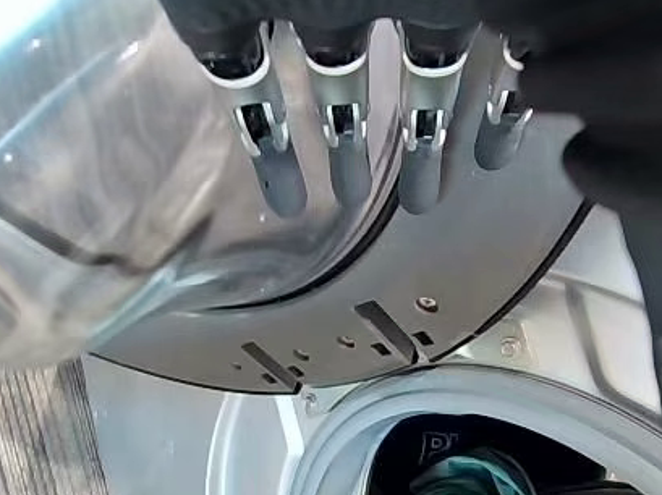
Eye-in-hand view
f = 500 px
Give me the range from the camera to the spot at (x=420, y=191).
6.7 in.
The spot at (x=54, y=300) or the spot at (x=191, y=71), farther from camera?
The spot at (x=54, y=300).
What depth does the camera see the spot at (x=513, y=169) at?
6.6 in.
Report the depth value at the spot at (x=363, y=267).
8.4 in.
Please determine how far apart the spot at (x=611, y=319) and the spot at (x=191, y=71) are.
8.3 in.
